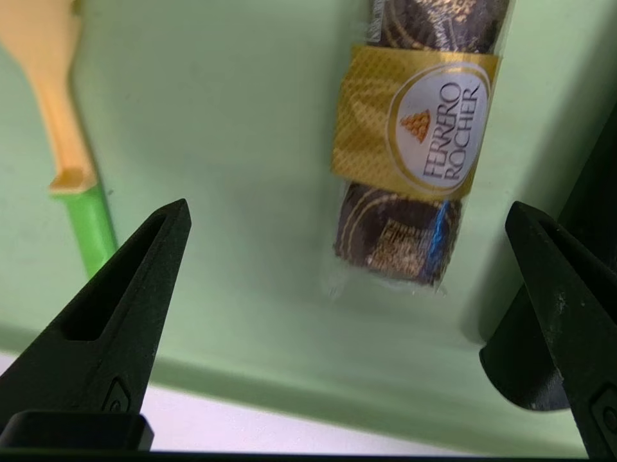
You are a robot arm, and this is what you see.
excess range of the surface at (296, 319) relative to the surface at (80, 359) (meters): 0.119
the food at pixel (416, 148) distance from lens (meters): 0.123
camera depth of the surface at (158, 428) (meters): 0.220
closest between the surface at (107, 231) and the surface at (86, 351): surface at (86, 351)
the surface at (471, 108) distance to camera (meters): 0.117
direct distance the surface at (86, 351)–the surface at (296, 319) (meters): 0.123
